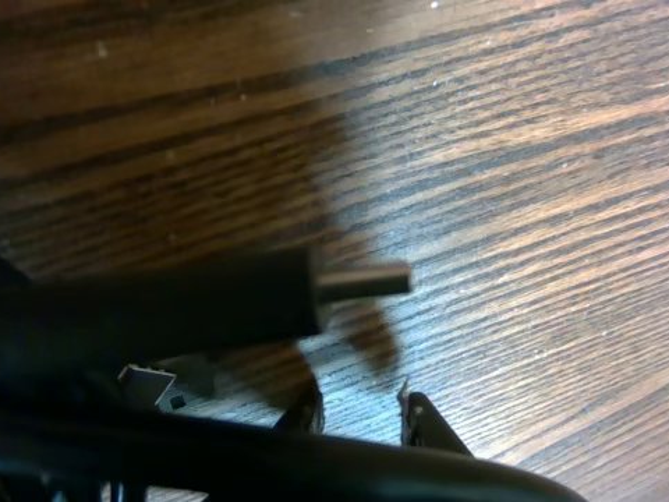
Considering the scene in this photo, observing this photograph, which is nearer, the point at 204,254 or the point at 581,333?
the point at 204,254

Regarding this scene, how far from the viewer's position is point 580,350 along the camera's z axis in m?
0.112

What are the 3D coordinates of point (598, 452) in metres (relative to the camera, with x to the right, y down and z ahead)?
(0.092, 0.070, 0.150)

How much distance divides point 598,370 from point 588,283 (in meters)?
0.037

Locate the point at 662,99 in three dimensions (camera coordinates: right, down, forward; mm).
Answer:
(59, -27, 76)

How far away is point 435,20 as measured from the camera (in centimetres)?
6.0

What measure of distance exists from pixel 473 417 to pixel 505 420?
0.041 ft

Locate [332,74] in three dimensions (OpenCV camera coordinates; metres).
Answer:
(0.000, -0.024, 0.061)

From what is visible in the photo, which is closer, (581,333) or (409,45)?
(409,45)

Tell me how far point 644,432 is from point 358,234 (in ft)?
0.481

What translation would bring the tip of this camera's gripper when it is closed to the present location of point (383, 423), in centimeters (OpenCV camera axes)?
(0.6, 0.7, 1.2)

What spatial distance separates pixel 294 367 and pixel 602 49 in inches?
3.03

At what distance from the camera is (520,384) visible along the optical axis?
11.3cm

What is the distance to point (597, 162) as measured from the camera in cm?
8.0

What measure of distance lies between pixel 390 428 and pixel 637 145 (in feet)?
0.267

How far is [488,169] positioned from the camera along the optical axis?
75 mm

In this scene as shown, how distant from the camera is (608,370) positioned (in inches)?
4.79

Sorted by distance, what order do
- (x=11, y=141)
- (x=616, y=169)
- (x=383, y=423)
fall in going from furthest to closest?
1. (x=383, y=423)
2. (x=616, y=169)
3. (x=11, y=141)

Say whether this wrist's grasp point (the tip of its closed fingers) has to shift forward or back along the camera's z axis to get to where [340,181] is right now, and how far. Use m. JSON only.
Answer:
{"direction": "back", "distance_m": 0.025}

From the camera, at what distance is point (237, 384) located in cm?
8.7

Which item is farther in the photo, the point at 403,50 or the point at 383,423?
the point at 383,423

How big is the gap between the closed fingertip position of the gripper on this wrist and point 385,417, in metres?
0.013

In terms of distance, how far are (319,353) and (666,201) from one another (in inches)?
3.14

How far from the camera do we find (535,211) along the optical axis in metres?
0.083

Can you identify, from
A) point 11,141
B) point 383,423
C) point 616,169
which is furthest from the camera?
point 383,423

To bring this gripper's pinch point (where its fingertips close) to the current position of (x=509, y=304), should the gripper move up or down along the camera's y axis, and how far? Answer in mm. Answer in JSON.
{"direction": "up", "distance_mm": 22}

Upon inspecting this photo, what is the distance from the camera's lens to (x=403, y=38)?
0.199 ft
